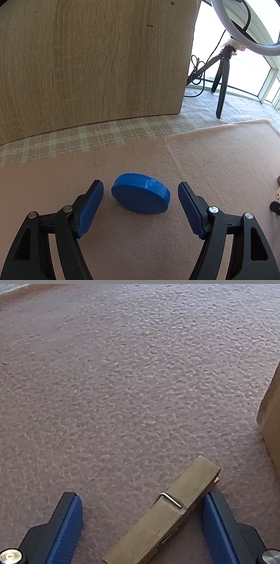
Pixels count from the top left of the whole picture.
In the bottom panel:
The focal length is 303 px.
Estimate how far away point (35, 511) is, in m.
0.125
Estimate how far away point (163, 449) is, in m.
0.141
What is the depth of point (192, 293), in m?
0.213
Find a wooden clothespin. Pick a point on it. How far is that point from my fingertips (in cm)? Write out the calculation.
Where the fingertips would meet: pixel (143, 505), depth: about 12.9 cm
Wooden clothespin: pixel (163, 518), depth: about 11.3 cm
Ahead = object depth - fingertip depth = 11.3 - 12.9 = -1.6 cm
Right of the fingertips: about 0.8 cm
Down from the fingertips: about 0.1 cm
Straight-line distance = sqrt(ahead^2 + right^2 + down^2) = sqrt((-1.6)^2 + 0.8^2 + 0.1^2) = 1.8 cm
